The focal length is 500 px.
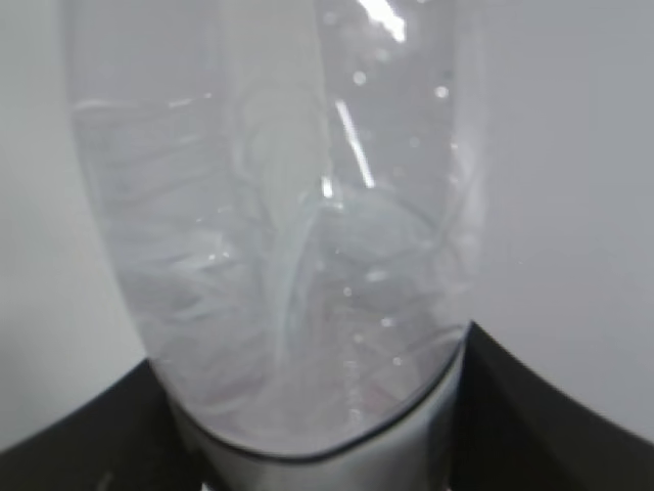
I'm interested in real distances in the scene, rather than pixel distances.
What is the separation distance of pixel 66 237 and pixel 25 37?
95mm

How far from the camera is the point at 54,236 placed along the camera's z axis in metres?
0.245

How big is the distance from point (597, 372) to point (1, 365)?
10.75 inches

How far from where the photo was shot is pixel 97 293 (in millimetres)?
277

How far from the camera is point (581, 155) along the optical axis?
0.265 m

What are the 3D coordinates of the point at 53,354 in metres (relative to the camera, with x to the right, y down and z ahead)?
(-0.131, 0.060, 0.240)

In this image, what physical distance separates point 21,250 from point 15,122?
0.187 ft

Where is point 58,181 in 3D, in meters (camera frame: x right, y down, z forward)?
(-0.134, -0.023, 0.250)

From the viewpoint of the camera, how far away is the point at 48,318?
23.7cm

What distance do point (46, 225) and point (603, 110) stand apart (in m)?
0.285

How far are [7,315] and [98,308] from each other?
65mm

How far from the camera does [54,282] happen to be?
244 mm

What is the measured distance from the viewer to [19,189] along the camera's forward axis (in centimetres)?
22.5

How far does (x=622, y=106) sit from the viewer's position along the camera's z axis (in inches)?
10.36

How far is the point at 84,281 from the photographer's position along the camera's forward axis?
10.47 inches

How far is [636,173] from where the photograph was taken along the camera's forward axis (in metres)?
0.259

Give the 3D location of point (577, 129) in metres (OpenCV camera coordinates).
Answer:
(0.131, -0.051, 0.266)

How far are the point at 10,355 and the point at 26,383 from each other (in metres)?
0.016
